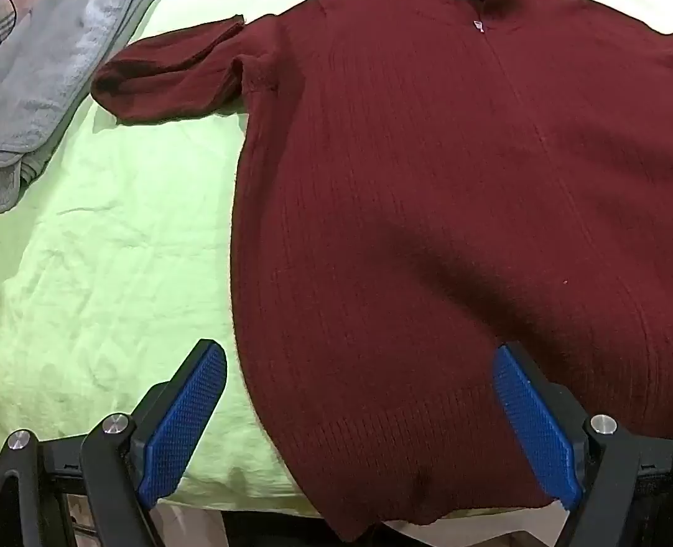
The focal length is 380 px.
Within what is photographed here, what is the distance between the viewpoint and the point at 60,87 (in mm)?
345

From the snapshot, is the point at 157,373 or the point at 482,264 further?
the point at 157,373

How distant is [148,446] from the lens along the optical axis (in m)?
0.069

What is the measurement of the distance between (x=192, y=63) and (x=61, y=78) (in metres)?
0.210

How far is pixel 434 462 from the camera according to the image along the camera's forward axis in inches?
6.25

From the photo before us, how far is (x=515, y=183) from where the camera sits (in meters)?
0.222

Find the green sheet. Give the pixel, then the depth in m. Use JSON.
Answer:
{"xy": [74, 258], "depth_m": 0.270}

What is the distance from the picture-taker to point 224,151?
0.967 feet

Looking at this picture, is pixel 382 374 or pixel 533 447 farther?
pixel 382 374

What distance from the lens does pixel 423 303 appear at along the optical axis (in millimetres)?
192

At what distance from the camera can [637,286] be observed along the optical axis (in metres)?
0.170

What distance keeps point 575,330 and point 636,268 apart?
0.070 metres

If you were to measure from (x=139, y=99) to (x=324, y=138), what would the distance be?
0.214 m

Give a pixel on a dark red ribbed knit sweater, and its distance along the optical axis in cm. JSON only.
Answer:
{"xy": [491, 196], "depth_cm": 21.7}

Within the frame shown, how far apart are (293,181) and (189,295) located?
10.2cm

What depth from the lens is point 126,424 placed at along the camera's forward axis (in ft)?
0.241

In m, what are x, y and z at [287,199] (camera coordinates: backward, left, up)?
(-0.232, 0.030, 0.045)

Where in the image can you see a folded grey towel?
(37,84)

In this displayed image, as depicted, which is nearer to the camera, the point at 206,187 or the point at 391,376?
the point at 391,376

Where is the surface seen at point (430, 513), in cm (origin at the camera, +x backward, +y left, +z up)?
(-16.1, -4.4, -12.1)
